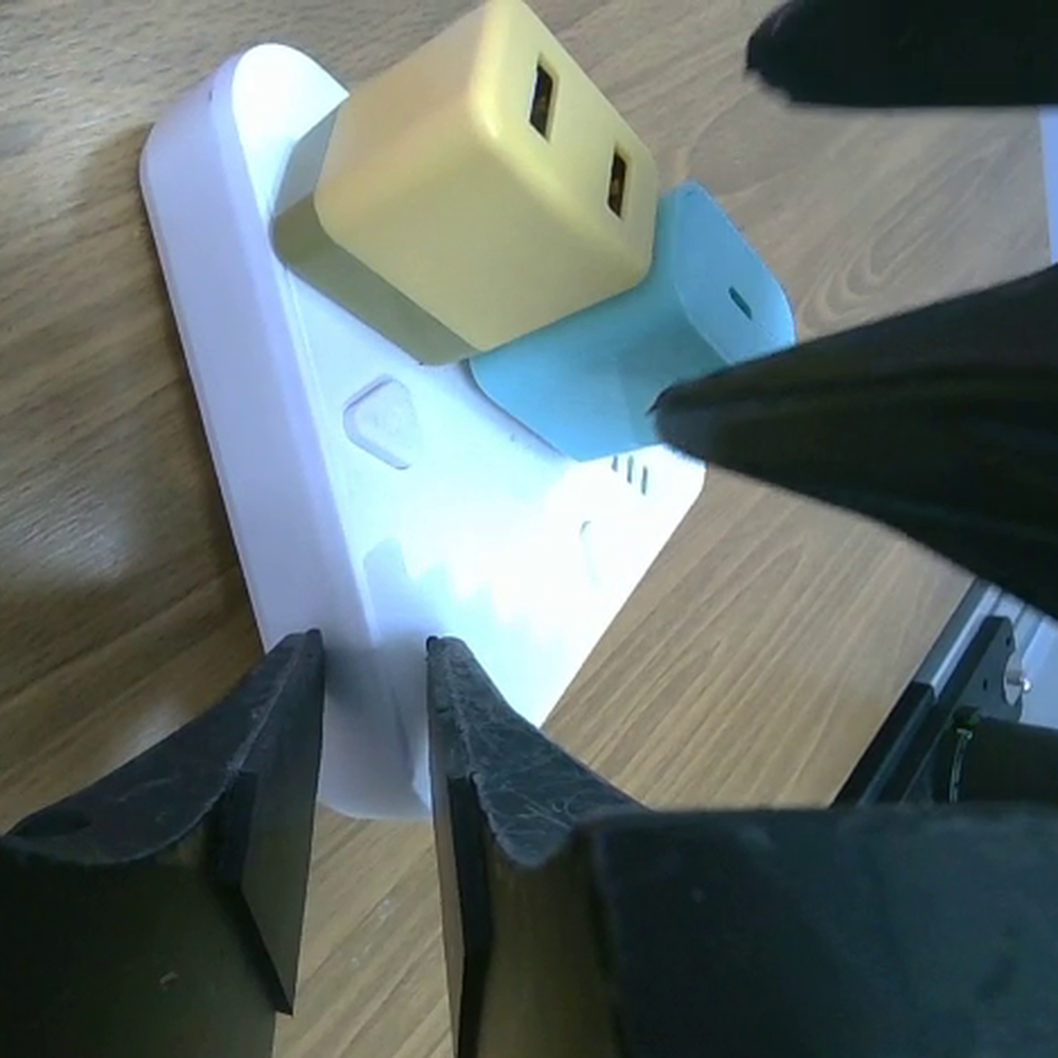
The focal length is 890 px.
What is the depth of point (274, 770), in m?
0.10
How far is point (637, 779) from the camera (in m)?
0.27
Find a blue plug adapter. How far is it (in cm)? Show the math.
Pixel: (585, 377)
Edge pixels: (536, 432), (753, 248)
Apparent span = sqrt((753 - 536)^2 + (432 - 248)^2) = 285 px
Real span ≈ 4.9 cm
Depth = focal length * real span / apparent span = 890 * 4.9 / 285 = 15.3 cm
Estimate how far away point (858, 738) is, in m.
0.38
